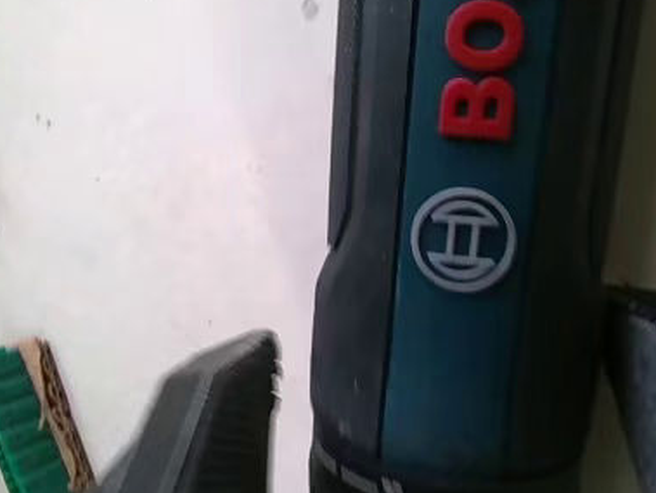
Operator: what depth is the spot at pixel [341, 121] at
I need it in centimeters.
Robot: That's 9.0 cm.
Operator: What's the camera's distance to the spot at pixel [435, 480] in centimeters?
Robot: Close to 8.6 cm.
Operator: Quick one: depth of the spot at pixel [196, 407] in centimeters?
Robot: Approximately 8.0 cm.
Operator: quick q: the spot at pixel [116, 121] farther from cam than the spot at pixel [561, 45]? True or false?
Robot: True.
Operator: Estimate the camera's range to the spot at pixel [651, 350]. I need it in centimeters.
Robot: Looks like 7.7 cm.
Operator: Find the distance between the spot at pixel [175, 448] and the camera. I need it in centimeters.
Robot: Looks like 7.2 cm.
